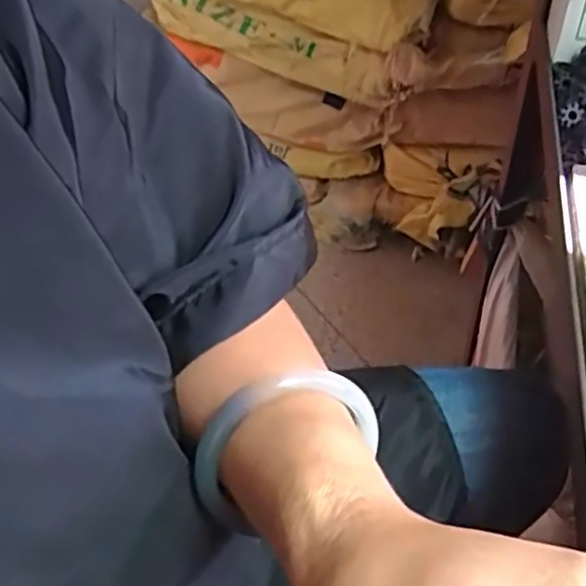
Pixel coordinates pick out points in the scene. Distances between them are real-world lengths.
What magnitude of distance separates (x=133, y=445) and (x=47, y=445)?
3.1 centimetres

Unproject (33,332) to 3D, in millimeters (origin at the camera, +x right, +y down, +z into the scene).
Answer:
(-80, 11, 223)

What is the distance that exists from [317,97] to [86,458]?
120.5 cm

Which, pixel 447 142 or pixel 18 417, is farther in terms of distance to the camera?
pixel 447 142

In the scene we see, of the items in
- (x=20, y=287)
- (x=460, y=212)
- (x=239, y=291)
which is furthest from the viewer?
(x=460, y=212)

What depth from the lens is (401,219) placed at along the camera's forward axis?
1450 mm

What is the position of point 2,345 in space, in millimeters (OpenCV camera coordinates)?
(-86, 15, 215)

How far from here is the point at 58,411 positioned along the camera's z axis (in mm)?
228

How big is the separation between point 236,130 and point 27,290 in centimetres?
12.1

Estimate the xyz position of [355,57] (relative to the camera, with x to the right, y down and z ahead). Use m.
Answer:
(0.116, -0.440, 1.208)

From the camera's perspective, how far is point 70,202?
0.732 feet

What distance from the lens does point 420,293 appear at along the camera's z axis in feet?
4.842

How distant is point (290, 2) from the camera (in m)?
1.101

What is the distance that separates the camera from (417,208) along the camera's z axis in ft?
4.634

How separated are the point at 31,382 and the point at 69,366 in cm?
1.3

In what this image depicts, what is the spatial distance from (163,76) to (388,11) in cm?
89.0

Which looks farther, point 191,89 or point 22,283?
point 191,89

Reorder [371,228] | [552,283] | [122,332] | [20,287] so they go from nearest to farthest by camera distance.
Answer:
[20,287], [122,332], [552,283], [371,228]

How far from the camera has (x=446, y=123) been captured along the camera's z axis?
133.5 cm

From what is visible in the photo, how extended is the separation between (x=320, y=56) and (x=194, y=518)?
1.058 metres

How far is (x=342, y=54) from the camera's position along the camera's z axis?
1.159 meters

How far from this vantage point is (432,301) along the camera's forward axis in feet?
4.759

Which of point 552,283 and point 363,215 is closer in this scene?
point 552,283
